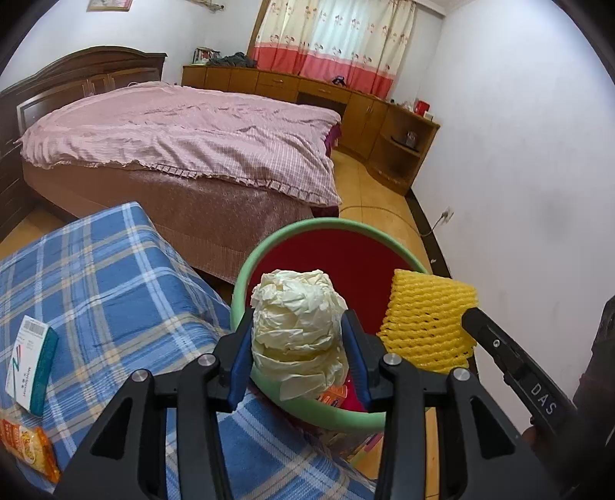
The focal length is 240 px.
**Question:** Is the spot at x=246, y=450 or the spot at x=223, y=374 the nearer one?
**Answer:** The spot at x=223, y=374 is in front.

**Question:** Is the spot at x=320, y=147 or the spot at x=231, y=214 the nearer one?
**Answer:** The spot at x=231, y=214 is in front.

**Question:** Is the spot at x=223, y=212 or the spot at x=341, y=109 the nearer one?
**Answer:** The spot at x=223, y=212 is in front.

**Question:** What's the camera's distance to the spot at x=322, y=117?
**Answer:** 1384 millimeters from the camera.

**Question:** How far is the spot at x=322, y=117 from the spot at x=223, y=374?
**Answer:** Around 1632 millimeters.

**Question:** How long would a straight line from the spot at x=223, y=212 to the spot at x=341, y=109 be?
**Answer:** About 2481 millimeters.

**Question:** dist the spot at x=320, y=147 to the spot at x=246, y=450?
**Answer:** Just about 940 millimeters.

